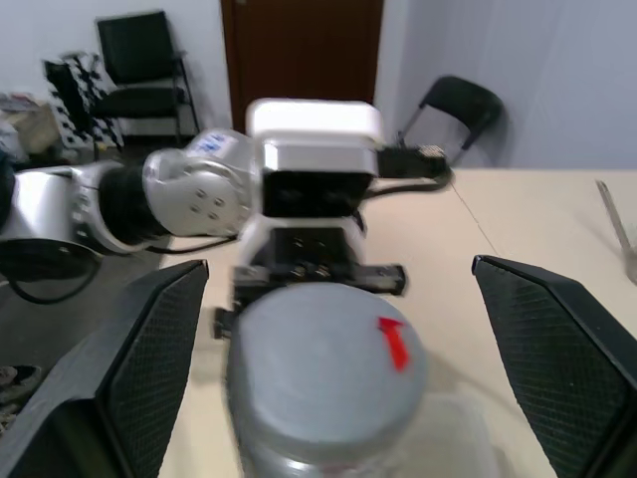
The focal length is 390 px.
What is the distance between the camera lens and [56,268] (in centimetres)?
26.7

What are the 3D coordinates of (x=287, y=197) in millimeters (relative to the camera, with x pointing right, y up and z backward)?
(-10, 15, -153)

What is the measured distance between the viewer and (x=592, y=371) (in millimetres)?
62

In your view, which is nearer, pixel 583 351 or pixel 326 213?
pixel 583 351

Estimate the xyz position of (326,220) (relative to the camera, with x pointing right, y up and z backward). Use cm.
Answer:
(0.7, 0.7, -17.4)

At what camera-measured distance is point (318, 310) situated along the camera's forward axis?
3.71 inches

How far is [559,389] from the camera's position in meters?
0.070

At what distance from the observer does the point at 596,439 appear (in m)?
0.061

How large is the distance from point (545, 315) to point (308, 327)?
4.9cm

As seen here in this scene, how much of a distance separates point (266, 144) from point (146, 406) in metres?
0.091

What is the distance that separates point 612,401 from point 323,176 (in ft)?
0.335

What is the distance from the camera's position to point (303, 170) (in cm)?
13.5

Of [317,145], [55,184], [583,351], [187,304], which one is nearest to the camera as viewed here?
[583,351]

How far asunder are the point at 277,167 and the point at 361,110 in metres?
0.040

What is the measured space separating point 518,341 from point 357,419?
3.8 cm

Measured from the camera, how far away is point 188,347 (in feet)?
0.282

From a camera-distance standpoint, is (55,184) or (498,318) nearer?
(498,318)

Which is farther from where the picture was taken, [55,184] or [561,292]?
[55,184]

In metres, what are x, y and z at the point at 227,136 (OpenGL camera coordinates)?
(-0.054, 0.063, -0.252)

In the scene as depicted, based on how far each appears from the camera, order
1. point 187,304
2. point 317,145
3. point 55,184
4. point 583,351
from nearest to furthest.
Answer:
point 583,351 → point 187,304 → point 317,145 → point 55,184

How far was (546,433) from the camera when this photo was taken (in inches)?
2.89

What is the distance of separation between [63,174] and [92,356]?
0.252 meters

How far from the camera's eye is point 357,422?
77 millimetres
